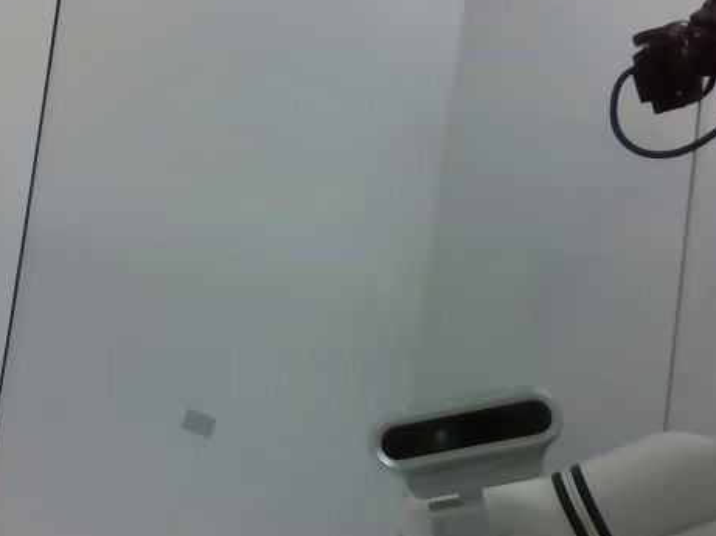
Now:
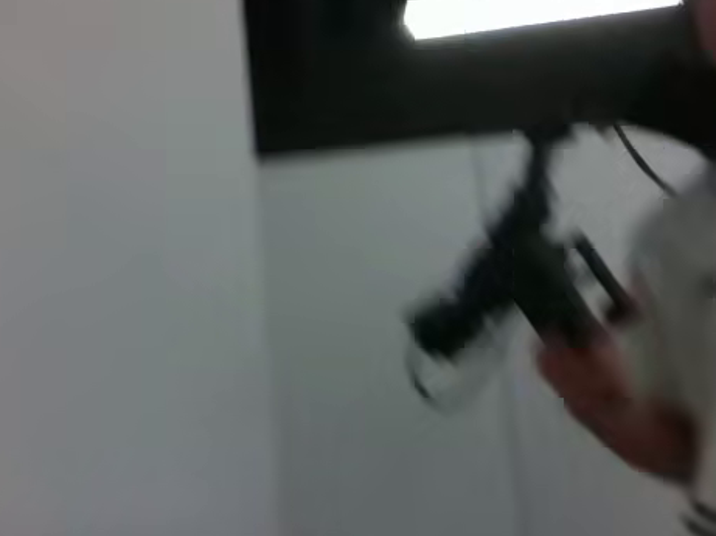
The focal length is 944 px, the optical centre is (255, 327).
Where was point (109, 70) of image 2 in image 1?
out of view
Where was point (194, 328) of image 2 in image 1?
[364, 10]
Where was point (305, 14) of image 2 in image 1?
out of view
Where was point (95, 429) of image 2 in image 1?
[239, 92]
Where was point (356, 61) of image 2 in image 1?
out of view
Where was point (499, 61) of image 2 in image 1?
out of view
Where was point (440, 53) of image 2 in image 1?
out of view
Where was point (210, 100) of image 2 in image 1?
out of view
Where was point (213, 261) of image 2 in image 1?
out of view
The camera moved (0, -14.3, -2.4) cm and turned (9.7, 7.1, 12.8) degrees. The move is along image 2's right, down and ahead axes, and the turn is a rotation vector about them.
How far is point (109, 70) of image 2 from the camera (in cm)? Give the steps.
Same point in image 1: out of view, so can't triangulate
Estimated depth ≈ 97.6 cm
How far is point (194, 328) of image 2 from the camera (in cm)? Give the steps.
Same point in image 1: (364, 10)
Lens distortion: small
Corrected for the turn = (364, 10) rotated by (-9.7, -7.1, -12.8) degrees = (193, 177)
Disparity in y = 177 − 328 = -151 px
Pixels from centre = 177 − 327 = -150 px
Depth = (focal length × move down − pixels from centre × move ahead) ÷ disparity = (944 × (-14.3) − (-150) × (-2.4)) ÷ (-151) = (-13499.2 − 360) ÷ (-151) = -13859.2 ÷ (-151) = 91.8 cm
